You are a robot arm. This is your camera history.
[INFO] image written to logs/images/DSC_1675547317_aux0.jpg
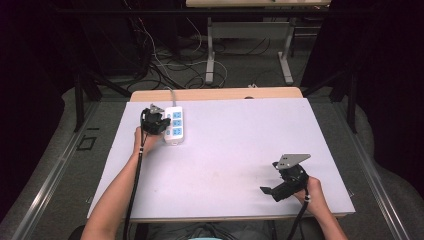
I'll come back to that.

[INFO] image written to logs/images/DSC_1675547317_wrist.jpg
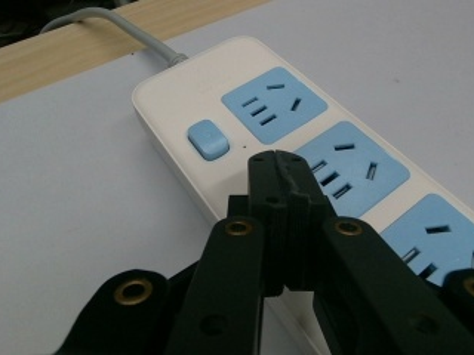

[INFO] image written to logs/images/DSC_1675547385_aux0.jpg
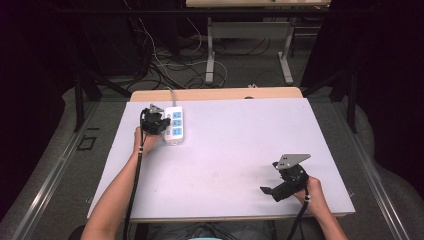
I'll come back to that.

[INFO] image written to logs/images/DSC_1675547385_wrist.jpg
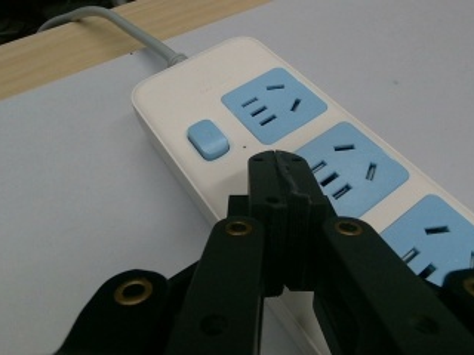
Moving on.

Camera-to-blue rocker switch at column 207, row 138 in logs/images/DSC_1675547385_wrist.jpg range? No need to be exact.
~13 centimeters.
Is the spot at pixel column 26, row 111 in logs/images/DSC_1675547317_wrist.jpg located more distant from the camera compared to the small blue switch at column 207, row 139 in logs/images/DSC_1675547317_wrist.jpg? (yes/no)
Yes.
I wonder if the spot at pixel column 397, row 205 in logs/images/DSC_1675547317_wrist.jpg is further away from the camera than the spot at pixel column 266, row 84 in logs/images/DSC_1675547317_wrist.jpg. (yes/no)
No.
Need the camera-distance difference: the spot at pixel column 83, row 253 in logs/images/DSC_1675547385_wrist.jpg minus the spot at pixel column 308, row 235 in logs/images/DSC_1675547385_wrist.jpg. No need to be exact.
~6 centimeters.
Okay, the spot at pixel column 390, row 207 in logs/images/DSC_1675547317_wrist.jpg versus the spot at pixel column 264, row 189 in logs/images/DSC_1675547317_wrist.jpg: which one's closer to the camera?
The spot at pixel column 264, row 189 in logs/images/DSC_1675547317_wrist.jpg.
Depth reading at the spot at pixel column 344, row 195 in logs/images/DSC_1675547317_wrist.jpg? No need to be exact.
~11 centimeters.
